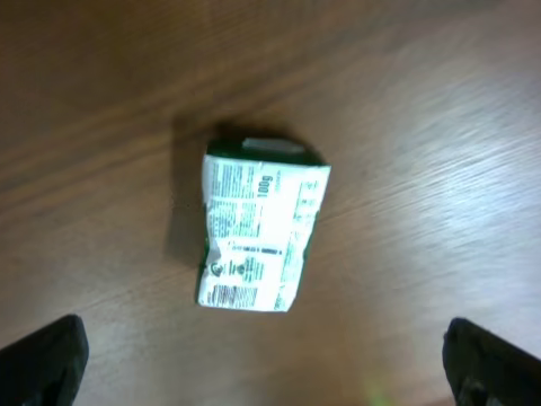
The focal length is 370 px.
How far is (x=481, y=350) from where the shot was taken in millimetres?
80

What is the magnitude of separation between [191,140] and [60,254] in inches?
4.21

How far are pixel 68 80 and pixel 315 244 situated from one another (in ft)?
0.510

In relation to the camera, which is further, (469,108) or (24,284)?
(24,284)

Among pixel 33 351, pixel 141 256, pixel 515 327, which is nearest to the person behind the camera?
pixel 33 351

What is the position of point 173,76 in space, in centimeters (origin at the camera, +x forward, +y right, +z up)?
(17.0, -4.6, 5.9)

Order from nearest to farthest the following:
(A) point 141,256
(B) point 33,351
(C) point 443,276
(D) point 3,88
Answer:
(B) point 33,351 → (D) point 3,88 → (A) point 141,256 → (C) point 443,276

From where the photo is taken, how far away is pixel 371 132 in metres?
0.190

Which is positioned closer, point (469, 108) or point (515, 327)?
point (469, 108)

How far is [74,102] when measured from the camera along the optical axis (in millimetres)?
172

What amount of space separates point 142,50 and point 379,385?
0.937ft

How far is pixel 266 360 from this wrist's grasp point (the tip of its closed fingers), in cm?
18.9

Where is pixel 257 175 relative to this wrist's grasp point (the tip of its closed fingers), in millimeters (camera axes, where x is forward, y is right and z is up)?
(64, -4, 46)

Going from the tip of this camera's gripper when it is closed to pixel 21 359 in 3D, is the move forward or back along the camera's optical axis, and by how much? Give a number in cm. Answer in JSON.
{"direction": "back", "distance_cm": 2.5}

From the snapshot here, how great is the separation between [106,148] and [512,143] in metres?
0.215

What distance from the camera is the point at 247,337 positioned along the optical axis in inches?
10.00

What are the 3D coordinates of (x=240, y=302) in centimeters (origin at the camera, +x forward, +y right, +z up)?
(19.2, -1.6, -5.2)

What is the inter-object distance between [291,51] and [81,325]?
0.140m

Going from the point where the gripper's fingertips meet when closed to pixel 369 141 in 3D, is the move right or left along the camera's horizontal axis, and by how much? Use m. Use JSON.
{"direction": "right", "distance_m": 0.054}

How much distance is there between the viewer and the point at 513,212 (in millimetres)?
220

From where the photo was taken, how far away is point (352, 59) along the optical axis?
173 millimetres

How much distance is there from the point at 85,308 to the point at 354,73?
213 millimetres

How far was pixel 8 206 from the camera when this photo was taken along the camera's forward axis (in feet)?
0.640

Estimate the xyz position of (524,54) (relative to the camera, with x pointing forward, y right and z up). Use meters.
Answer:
(0.177, 0.123, 0.072)

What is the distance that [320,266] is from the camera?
229 mm

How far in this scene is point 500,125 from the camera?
7.63 inches

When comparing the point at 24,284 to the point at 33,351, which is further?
the point at 24,284
